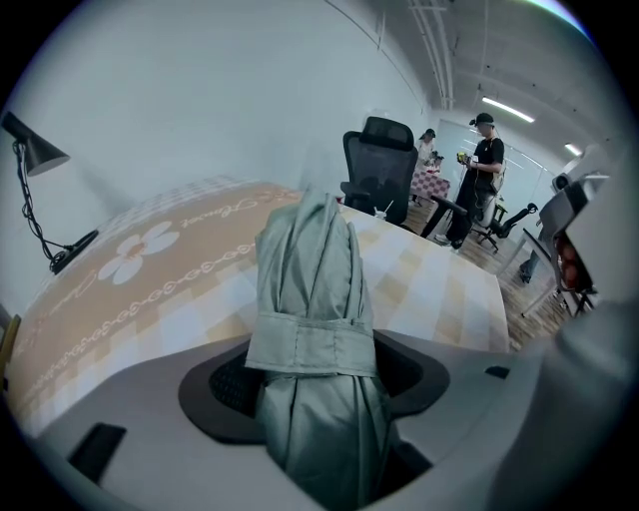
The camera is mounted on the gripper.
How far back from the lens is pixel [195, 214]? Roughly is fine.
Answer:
Around 26 cm.
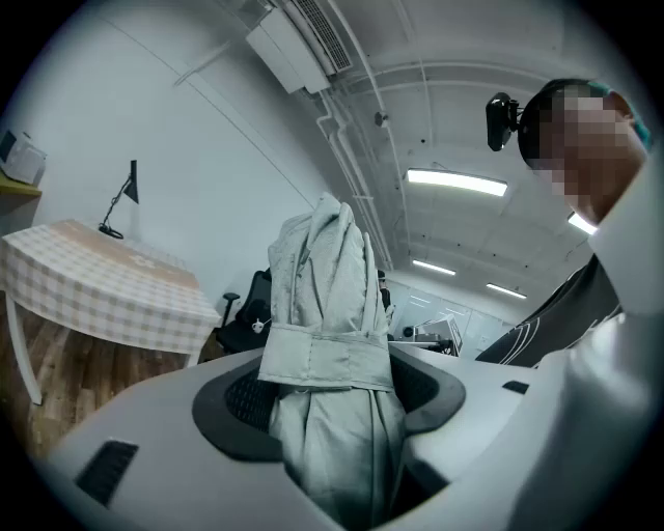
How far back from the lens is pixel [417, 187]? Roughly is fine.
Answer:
Around 275 cm.
